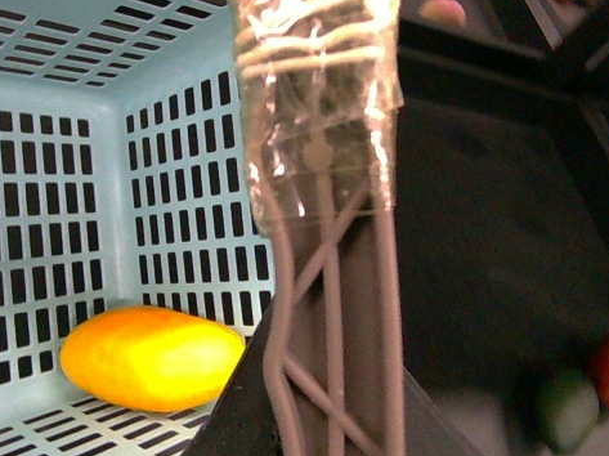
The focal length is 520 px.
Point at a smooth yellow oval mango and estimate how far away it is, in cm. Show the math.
Pixel: (147, 358)
Opposite edges: (137, 408), (162, 310)
Apparent size = sqrt((162 - 137)^2 + (408 - 310)^2) = 101 px
True size: about 5.6 cm
Distance = focal length * true size / apparent size = 520 * 5.6 / 101 = 28.8 cm
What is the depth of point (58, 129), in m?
0.343
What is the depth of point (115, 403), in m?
0.289
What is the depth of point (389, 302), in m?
0.064
